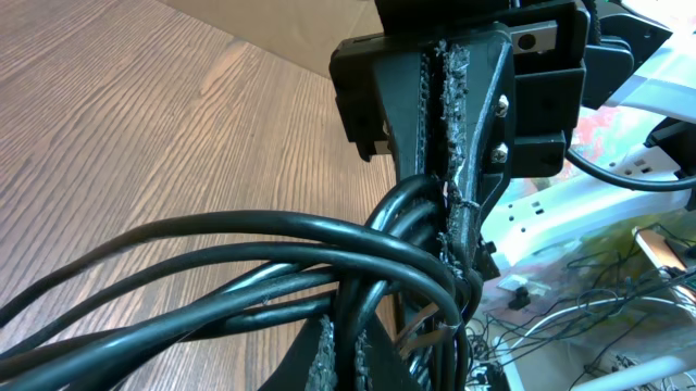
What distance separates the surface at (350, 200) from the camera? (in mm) 612 millimeters
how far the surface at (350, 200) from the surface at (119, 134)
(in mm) 356 millimeters
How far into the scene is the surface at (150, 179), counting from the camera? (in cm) 45.6 centimeters
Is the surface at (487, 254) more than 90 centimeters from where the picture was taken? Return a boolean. false
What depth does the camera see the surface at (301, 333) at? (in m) 0.075 meters
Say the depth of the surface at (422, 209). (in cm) 9.8 centimeters
